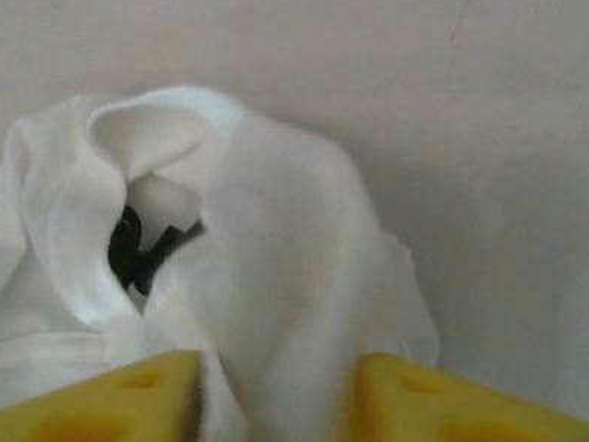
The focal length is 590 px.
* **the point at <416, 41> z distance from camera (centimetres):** 19
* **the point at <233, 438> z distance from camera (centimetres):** 9
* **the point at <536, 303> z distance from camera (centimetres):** 18
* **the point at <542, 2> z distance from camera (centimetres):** 18
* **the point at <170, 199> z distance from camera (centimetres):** 21
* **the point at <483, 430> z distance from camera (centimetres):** 7
